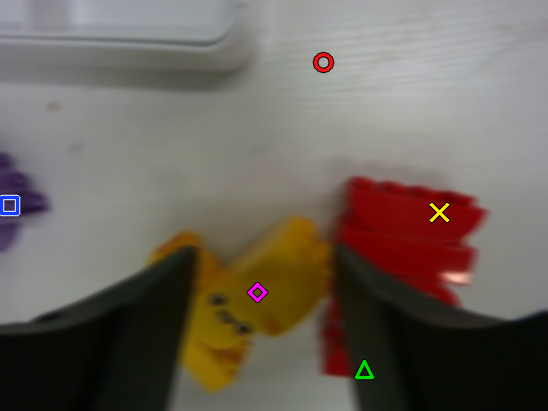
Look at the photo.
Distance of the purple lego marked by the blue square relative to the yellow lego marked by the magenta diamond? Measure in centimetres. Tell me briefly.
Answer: Looks like 14.3 centimetres.
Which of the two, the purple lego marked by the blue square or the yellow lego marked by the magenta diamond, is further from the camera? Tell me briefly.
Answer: the purple lego
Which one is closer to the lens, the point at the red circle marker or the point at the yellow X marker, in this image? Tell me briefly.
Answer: The point at the yellow X marker is closest.
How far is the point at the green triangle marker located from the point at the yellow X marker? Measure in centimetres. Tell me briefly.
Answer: I'd say 9.3 centimetres.
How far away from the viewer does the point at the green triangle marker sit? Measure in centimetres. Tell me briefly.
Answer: Somewhere near 9.4 centimetres.
